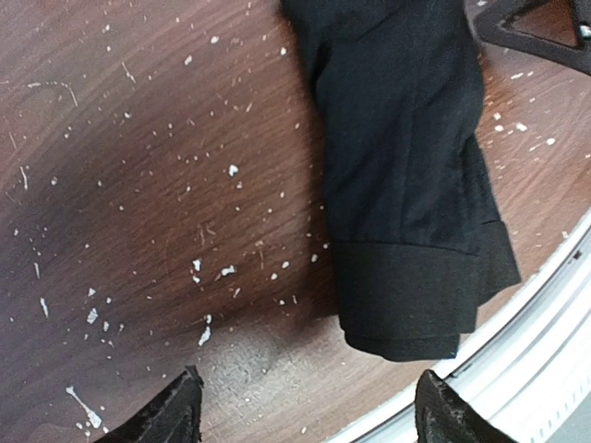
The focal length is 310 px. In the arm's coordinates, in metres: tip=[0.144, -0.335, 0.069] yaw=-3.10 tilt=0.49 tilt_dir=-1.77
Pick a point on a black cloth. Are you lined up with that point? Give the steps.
Black cloth: pixel (423, 254)
Spot straight below the gripper: (293, 337)
Error right in the picture: about 0.050 m
Error up in the picture: about 0.044 m
Picture right, in the arm's axes = (cos(yaw), sin(yaw)) = (cos(-3.10), sin(-3.10)) = (-0.999, -0.042)
Picture up, in the arm's axes = (-sin(yaw), cos(yaw)) = (0.042, -0.999)
Move = error right * picture right + error up * picture up = 0.050 * (-0.999, -0.042) + 0.044 * (0.042, -0.999) = (-0.048, -0.046) m
Goal = tip + move = (0.144, -0.335) + (-0.048, -0.046) = (0.096, -0.381) m
Length of the move = sqrt((-0.048)^2 + (-0.046)^2) = 0.066 m
Lined up (within 0.02 m)? 0.066 >= 0.02, so no
